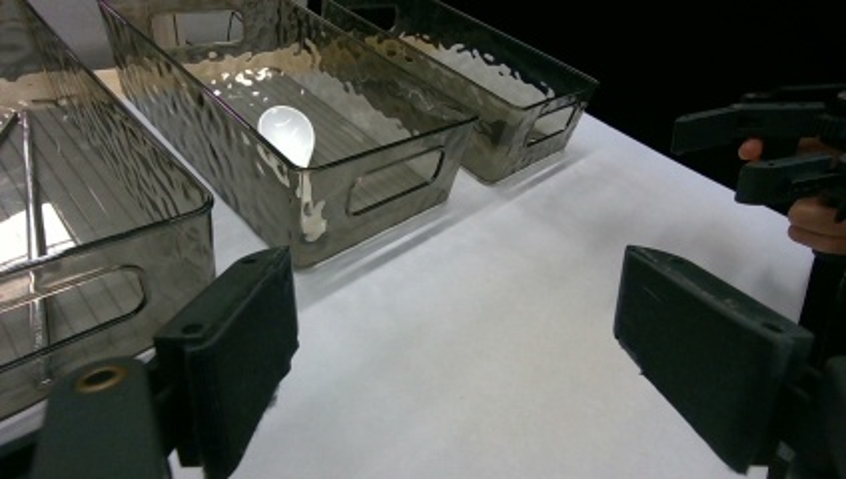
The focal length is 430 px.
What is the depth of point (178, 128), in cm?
30.3
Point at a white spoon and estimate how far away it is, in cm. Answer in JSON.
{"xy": [286, 128], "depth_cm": 34.4}
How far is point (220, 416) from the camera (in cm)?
6.7
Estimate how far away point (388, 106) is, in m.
0.367
